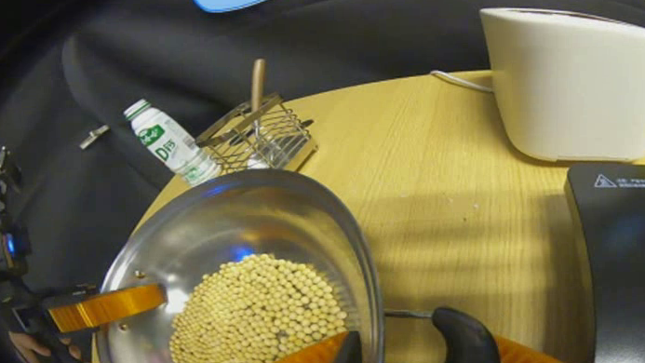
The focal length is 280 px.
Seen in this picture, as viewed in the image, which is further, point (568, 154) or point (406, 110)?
point (406, 110)

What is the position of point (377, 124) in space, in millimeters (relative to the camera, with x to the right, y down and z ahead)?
(64, -84, 347)

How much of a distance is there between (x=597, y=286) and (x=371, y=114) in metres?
0.349

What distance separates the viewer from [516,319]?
0.112 metres

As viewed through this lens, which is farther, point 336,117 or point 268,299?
point 336,117

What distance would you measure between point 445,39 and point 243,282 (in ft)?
2.001

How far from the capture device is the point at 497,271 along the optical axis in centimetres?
14.1

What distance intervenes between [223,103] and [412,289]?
0.781 metres

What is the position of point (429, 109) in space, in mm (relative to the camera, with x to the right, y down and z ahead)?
(125, -109, 328)

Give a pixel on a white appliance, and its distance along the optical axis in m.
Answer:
(576, 85), 0.114 m

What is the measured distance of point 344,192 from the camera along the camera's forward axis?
27.2 cm

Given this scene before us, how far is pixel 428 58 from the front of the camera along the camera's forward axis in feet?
1.791

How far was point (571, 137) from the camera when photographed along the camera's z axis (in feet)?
0.480

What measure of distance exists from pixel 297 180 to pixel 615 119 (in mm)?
232

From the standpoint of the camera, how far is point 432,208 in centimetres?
20.6

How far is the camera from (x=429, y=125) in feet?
0.978

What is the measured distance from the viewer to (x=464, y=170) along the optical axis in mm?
221

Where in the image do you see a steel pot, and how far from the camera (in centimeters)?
(232, 220), 23.6 centimeters

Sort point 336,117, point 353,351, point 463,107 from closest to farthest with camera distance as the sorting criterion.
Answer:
point 353,351, point 463,107, point 336,117
